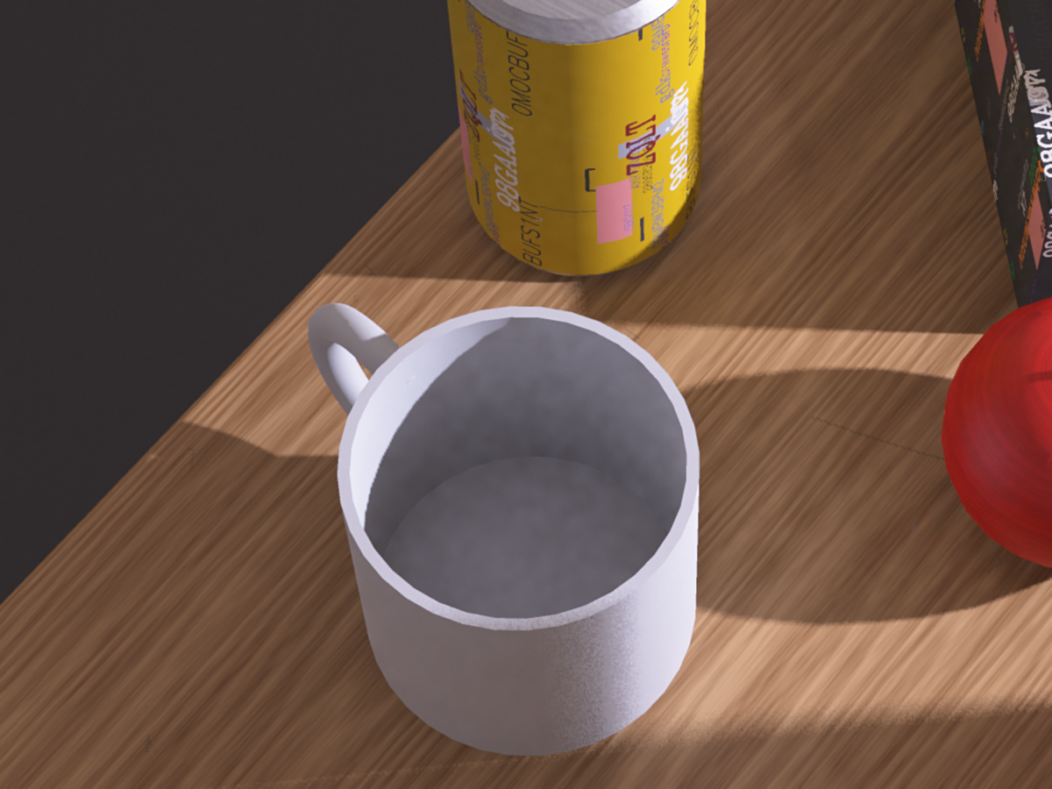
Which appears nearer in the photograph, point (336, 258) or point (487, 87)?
point (487, 87)

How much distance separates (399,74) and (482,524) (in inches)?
36.18

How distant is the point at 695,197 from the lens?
862mm

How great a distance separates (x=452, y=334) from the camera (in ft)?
2.509

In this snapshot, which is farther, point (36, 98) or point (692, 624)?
point (36, 98)

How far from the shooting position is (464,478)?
82.9 cm

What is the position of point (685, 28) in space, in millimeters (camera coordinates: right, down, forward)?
(40, -92, 776)

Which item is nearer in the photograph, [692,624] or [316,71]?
[692,624]

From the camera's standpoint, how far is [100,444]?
5.294ft

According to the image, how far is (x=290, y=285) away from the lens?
1654 millimetres

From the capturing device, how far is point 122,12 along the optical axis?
68.54 inches

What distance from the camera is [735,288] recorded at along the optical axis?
85.8cm

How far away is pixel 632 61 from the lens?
0.769 meters

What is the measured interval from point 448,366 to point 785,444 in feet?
0.355

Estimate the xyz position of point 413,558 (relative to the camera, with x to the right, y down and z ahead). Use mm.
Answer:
(-30, 43, 819)

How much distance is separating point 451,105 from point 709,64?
819 millimetres

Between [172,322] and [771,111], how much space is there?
805 mm

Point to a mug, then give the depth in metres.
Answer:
(516, 520), 0.823 metres
